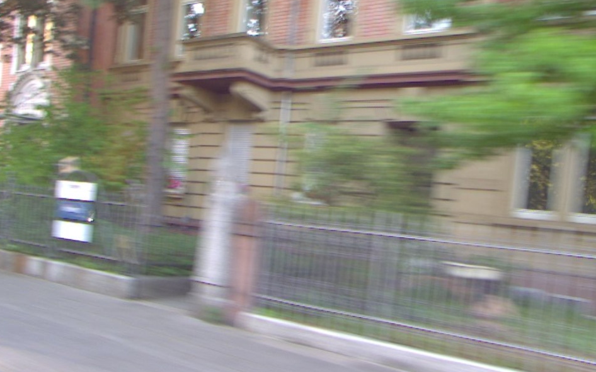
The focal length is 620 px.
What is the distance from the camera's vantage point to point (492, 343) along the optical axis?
521 centimetres

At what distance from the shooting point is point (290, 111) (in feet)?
48.8

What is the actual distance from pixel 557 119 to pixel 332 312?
283cm

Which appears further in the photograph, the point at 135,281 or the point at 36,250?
the point at 36,250

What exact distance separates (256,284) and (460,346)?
2499 millimetres

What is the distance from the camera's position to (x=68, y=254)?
9953 mm

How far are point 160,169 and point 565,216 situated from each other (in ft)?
24.0

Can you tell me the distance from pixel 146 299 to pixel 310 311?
292 cm

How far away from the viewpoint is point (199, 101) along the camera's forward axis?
15788 millimetres

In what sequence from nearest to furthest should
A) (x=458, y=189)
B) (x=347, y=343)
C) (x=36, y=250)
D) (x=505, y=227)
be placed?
(x=347, y=343) → (x=36, y=250) → (x=505, y=227) → (x=458, y=189)

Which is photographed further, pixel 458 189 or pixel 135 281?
pixel 458 189

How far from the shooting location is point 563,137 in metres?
7.31

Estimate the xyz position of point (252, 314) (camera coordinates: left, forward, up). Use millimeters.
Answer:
(510, 6949, -1391)

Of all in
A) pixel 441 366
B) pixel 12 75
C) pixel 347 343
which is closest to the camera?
pixel 441 366

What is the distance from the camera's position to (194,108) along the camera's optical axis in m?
17.0

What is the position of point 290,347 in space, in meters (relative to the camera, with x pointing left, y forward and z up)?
(0.08, 6.38, -1.62)

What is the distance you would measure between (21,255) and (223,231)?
15.2ft

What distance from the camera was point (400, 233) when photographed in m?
6.12

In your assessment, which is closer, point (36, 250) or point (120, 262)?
point (120, 262)

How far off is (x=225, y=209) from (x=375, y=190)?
1.78 m

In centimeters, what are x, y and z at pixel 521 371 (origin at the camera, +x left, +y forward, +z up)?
(-193, 509, -153)

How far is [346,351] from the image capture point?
6052 millimetres

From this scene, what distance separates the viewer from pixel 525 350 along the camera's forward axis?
504 cm
